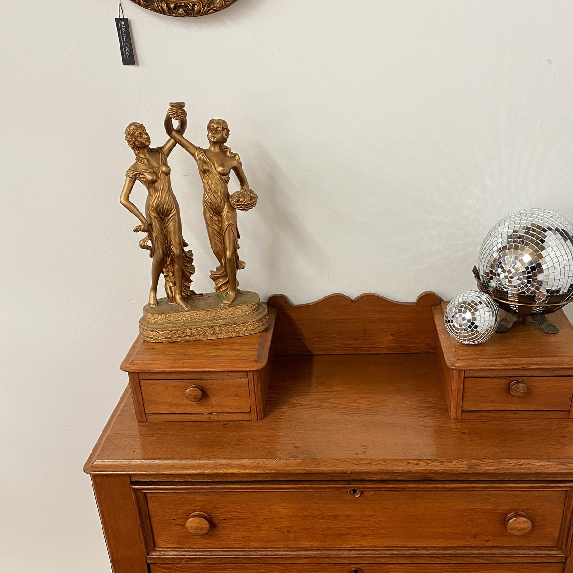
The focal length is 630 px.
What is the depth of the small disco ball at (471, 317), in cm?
132.9
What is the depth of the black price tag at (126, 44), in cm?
135.5
